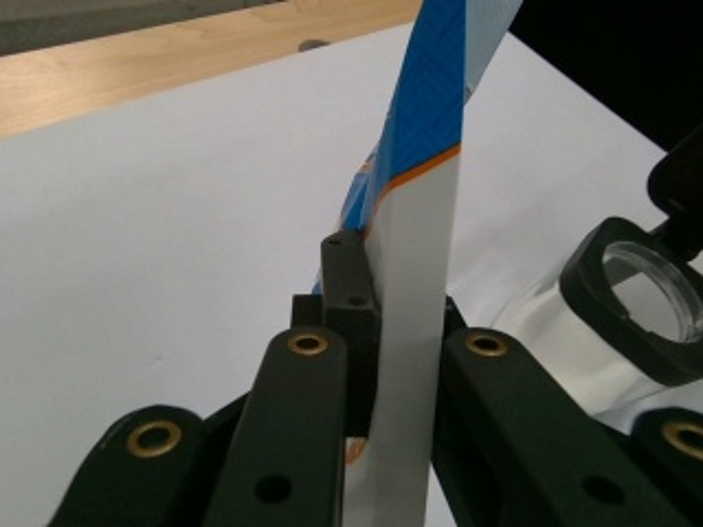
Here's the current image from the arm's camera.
**Question:** the depth at the spot at pixel column 526, row 266 (mm)? Return JSON.
**Answer:** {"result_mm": 342}

**Question:** the camera and the spot at pixel column 554, row 405 less than 140 millimeters apart? Return JSON.
**Answer:** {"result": true}

**Question:** Seen from the camera, which is farther off, the spot at pixel column 618, row 170 or the spot at pixel column 486, row 312? Return JSON.
**Answer:** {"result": "spot at pixel column 618, row 170"}

**Question:** When you look at this picture and think about how far things are from the camera, which would you say is nearer, the spot at pixel column 58, row 97 or the spot at pixel column 251, row 446? Return JSON.
**Answer:** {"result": "spot at pixel column 251, row 446"}

**Question:** I'd like the distance from the camera to the spot at pixel column 225, row 178. Measure in mm. Return JSON.
**Answer:** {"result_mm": 294}

**Question:** If you measured straight from the spot at pixel column 526, row 266 to the spot at pixel column 58, row 97 with a ruler, what would you get (mm)? Return JSON.
**Answer:** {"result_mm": 344}

**Question:** In the actual world, the spot at pixel column 251, row 446 is how far from the spot at pixel column 554, row 405 (mm)? Return JSON.
**Answer:** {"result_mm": 39}

